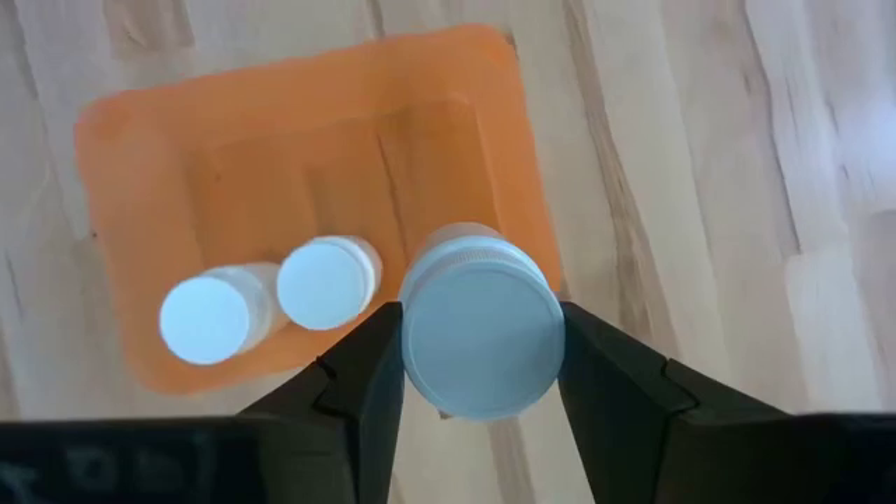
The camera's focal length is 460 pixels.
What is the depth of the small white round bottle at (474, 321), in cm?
9.4
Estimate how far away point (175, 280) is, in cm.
25.1
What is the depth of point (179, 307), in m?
0.181
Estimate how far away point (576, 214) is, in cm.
26.4
